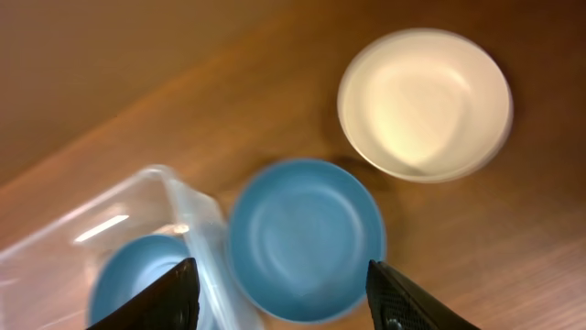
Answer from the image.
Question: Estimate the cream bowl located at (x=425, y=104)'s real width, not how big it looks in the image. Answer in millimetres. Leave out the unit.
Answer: 215

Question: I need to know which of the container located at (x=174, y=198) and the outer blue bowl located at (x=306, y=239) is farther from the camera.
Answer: outer blue bowl

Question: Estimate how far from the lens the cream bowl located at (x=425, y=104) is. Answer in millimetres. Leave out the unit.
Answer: 414

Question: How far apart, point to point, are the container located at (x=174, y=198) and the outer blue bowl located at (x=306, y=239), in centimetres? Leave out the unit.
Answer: 18.7

